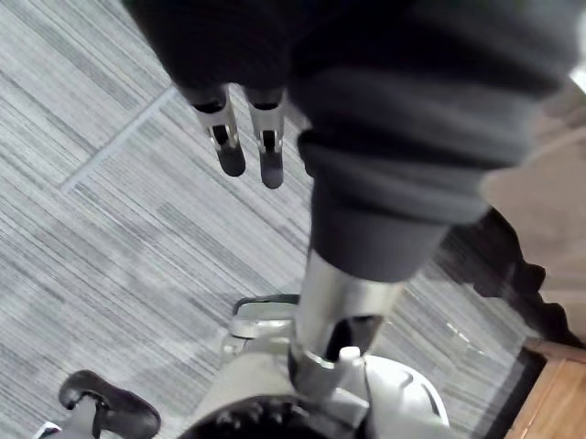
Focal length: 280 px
Prompt: Quick one: depth of the spot at pixel (x=346, y=366)? Answer in a sentence.
Response: Looking through the camera, the spot at pixel (x=346, y=366) is about 85 millimetres away.

Prompt: What distance is the spot at pixel (x=146, y=95) from the camera at? Answer in a sentence.
Response: In this image, the depth of the spot at pixel (x=146, y=95) is roughly 558 millimetres.

Prompt: distance camera the spot at pixel (x=74, y=54)
Answer in a sentence.
Response: The spot at pixel (x=74, y=54) appears at a camera distance of 527 millimetres.

Prompt: What distance is the spot at pixel (x=525, y=399) from the camera at? Answer in a sentence.
Response: The distance from the camera to the spot at pixel (x=525, y=399) comes out to 764 millimetres.

